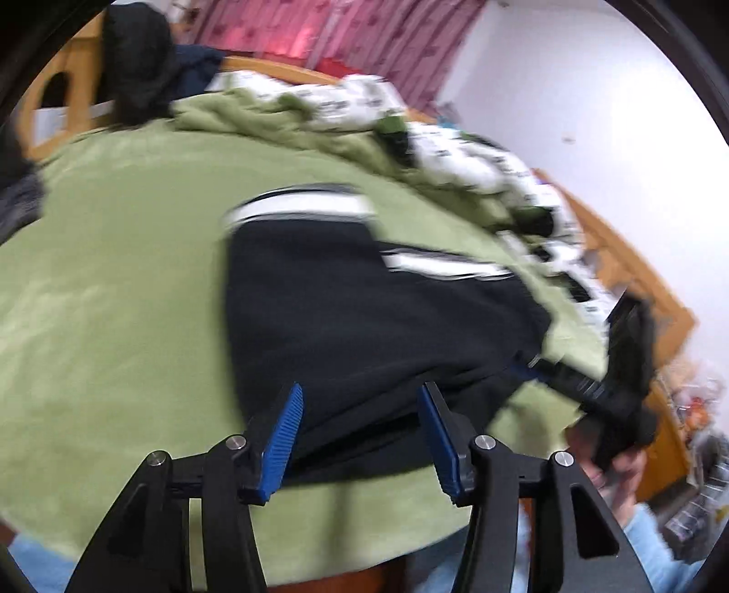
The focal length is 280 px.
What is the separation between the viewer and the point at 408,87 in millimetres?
1887

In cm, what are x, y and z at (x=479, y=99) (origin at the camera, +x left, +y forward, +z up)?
(-105.6, 176.3, 192.0)

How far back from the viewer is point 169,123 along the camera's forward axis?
1.871ft

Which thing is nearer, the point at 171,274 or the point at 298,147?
the point at 171,274

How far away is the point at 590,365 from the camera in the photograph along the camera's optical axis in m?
0.516

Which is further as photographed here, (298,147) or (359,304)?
(298,147)

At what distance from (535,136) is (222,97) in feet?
6.223

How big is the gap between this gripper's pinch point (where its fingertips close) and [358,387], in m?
0.034

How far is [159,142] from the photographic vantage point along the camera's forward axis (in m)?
0.450

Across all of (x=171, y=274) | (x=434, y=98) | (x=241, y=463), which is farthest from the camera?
(x=434, y=98)

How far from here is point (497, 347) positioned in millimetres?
344

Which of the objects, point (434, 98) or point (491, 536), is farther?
point (434, 98)

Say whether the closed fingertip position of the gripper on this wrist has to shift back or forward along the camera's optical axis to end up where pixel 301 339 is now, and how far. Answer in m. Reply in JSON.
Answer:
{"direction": "forward", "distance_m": 0.057}

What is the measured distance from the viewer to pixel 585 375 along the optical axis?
16.2cm

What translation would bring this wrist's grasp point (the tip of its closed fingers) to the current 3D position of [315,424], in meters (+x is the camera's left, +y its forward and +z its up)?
(0.025, 0.018, -0.026)

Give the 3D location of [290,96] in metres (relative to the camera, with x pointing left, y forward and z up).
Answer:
(0.194, 0.586, 0.613)

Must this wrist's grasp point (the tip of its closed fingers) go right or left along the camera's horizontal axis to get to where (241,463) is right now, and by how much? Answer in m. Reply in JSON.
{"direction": "left", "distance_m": 0.034}

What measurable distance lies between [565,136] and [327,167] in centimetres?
167.7

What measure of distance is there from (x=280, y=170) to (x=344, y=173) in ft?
0.666

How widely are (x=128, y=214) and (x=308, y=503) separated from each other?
38.8 cm

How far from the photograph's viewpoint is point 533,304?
0.430 metres

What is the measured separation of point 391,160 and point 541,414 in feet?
2.599

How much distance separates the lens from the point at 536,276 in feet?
2.676

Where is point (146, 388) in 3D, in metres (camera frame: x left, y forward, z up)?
(0.149, 0.149, -0.050)

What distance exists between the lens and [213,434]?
0.506ft

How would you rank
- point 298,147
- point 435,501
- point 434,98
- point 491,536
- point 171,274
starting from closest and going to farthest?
point 491,536
point 435,501
point 171,274
point 298,147
point 434,98

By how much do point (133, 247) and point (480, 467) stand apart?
1.136 ft
